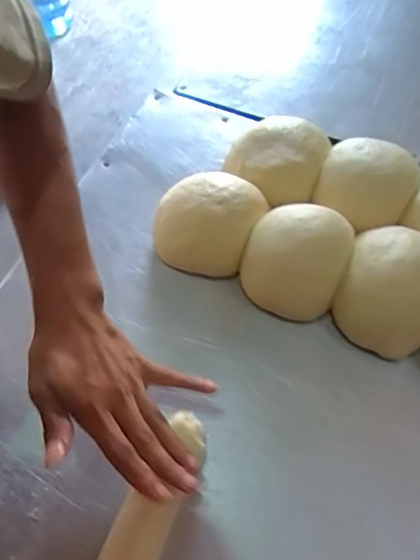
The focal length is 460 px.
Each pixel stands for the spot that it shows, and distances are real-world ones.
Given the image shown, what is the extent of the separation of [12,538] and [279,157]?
42.7 centimetres

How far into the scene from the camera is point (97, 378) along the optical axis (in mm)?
313

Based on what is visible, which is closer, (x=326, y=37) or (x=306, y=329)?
(x=306, y=329)

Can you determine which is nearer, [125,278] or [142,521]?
[142,521]

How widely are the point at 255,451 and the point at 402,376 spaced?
0.15m

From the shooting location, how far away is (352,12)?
0.72 metres

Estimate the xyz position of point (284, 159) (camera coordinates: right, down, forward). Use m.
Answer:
(0.076, -0.122, 0.487)

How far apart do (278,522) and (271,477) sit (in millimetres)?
34

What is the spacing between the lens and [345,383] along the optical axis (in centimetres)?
41.1

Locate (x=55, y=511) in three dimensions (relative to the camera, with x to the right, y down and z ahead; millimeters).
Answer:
(-124, 186, 346)

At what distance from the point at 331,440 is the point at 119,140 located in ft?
1.38

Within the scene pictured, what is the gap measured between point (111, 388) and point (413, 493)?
256 millimetres

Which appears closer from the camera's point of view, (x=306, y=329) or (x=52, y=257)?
(x=52, y=257)

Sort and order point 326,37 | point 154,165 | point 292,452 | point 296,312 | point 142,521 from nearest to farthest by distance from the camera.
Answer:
point 142,521
point 292,452
point 296,312
point 154,165
point 326,37

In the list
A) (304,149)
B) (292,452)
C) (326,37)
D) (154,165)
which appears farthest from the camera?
(326,37)

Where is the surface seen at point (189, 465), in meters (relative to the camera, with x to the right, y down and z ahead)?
(-0.015, 0.135, 0.321)

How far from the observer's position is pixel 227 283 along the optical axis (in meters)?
0.46

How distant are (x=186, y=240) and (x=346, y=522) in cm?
28.4

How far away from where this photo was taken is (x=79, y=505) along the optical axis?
348 millimetres

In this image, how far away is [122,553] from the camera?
31.5cm

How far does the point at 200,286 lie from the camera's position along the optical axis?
18.23 inches

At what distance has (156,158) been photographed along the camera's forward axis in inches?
21.97

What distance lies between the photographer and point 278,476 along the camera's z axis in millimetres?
370
